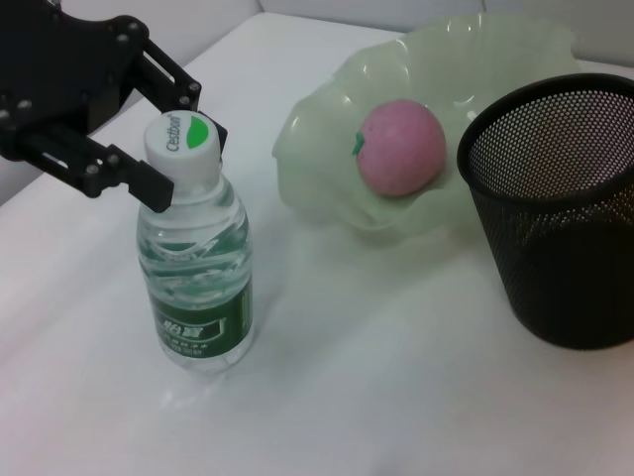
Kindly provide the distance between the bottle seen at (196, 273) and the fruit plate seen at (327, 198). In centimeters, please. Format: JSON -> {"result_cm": 12.4}
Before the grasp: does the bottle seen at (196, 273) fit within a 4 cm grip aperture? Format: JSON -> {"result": false}
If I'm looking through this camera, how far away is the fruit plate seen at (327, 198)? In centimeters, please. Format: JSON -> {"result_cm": 40.0}
